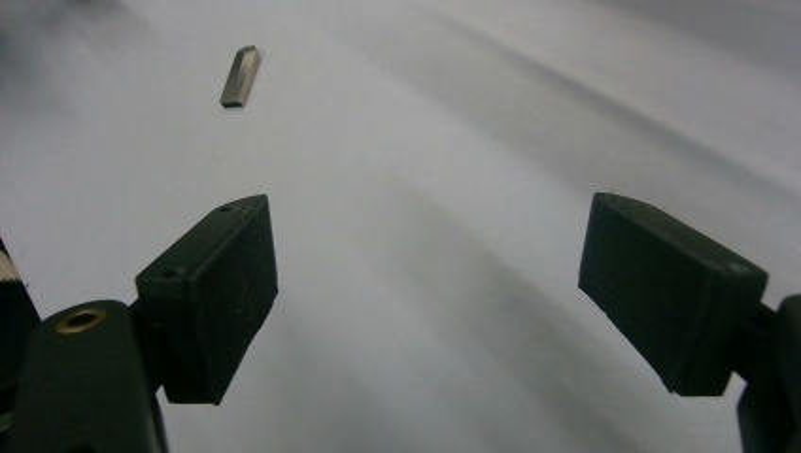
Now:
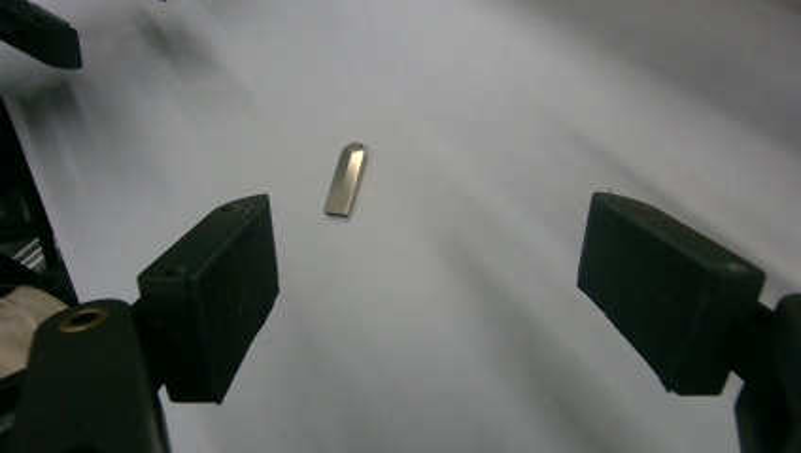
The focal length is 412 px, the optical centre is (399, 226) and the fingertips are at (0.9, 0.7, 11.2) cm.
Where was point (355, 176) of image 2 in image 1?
[248, 72]
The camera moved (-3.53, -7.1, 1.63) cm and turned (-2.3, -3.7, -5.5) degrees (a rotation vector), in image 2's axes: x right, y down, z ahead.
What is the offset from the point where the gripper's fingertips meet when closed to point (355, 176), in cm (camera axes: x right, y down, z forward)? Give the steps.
In image 1: (248, 72)
Lens distortion: small
Without the rotation = (248, 72) rotated by (2.3, 3.7, 5.5) degrees = (291, 44)
Shift in y = 44 - 176 = -132 px
Pixels from centre = 44 - 226 = -182 px
Depth = (focal length × move down - pixels from centre × move ahead) / shift = (412 × (-7.1) - (-182) × 1.63) / (-132) = (-2925.2 - (-296.66)) / (-132) = -2628.54 / (-132) = 19.9 cm
Right of the camera = (x - centre x) × depth / focal length = (355 - 399) × 19.9 / 412 = -2.1 cm
Down from the camera = (y - centre y) × depth / focal length = (176 - 226) × 19.9 / 412 = -2.4 cm
Offset = (right, down, depth) - fingertips = (-2.1, -2.4, 19.9) - (0.9, 0.7, 11.2) = (-3.0, -3.1, 8.7) cm
Between the fingers? no
